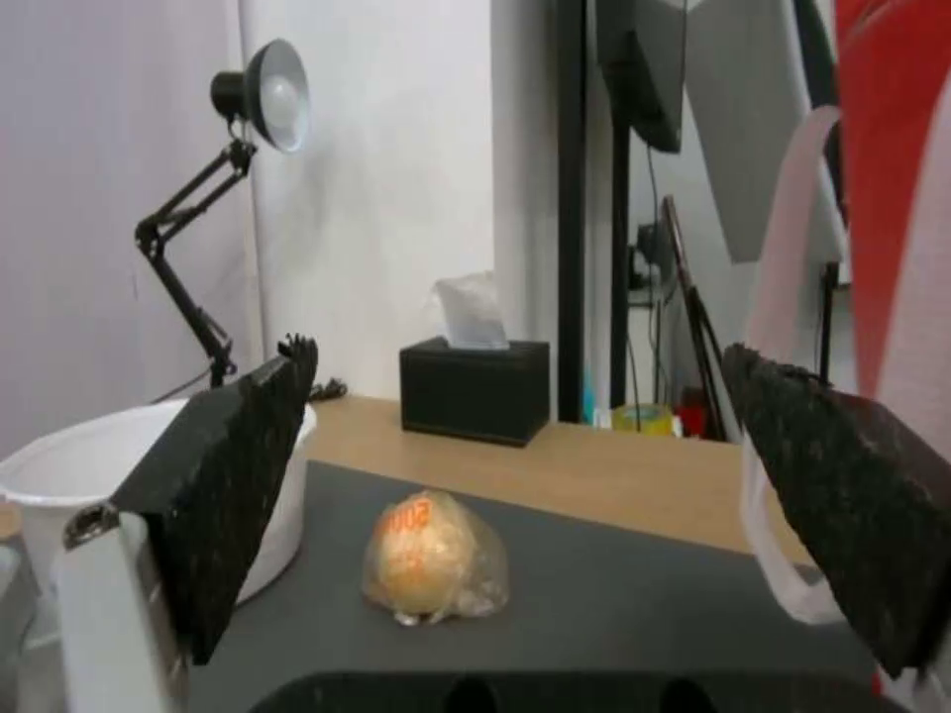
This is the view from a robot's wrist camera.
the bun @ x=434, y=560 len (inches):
4.4
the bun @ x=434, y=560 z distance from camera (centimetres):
35.5
